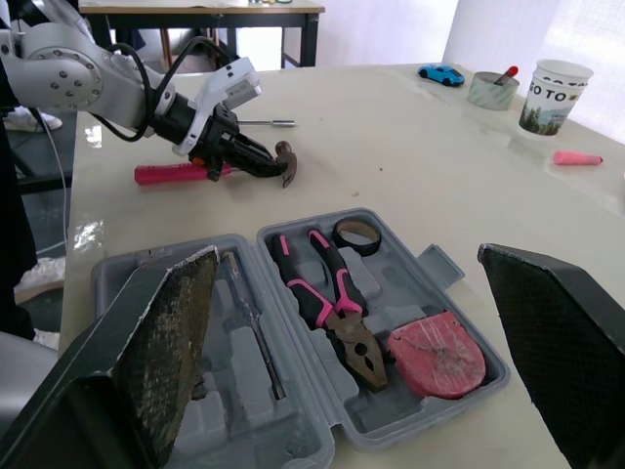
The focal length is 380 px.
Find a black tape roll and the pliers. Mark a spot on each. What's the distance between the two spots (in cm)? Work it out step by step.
Black tape roll: at (356, 225), depth ≈ 35.0 cm
Pliers: at (354, 344), depth ≈ 25.2 cm
Gap across the image ≈ 8.2 cm
Depth gap = 35.0 - 25.2 = 9.8 cm
Total distance = √(gap across the image² + depth gap²) = √(8.2² + 9.8²) = 12.8 cm
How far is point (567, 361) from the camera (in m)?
0.067
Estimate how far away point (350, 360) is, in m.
0.243
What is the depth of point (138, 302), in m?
0.064
